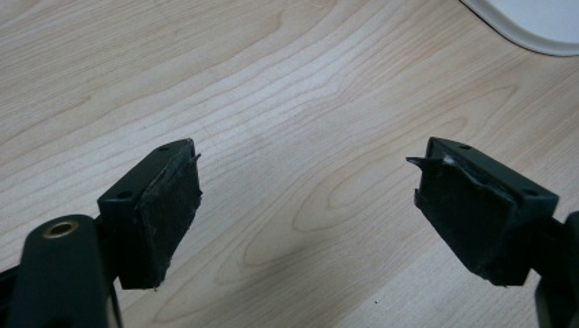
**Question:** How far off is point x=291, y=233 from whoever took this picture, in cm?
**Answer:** 15.3 centimetres

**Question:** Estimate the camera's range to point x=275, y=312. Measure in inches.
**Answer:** 5.4 inches

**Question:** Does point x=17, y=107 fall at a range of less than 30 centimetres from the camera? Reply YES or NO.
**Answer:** YES

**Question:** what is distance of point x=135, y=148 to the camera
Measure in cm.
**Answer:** 16.5 centimetres

